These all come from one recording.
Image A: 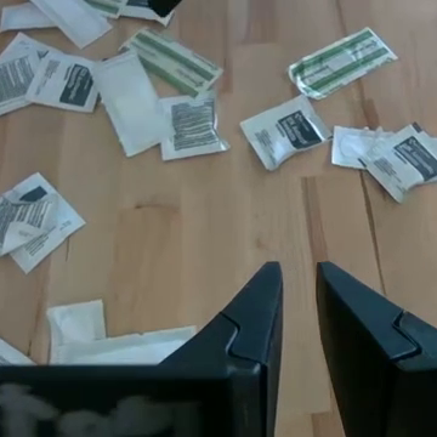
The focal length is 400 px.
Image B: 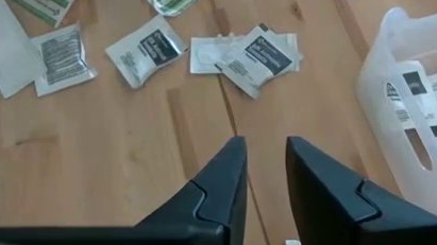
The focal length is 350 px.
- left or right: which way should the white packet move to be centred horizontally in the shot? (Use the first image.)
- left
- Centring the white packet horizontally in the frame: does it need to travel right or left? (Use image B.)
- right
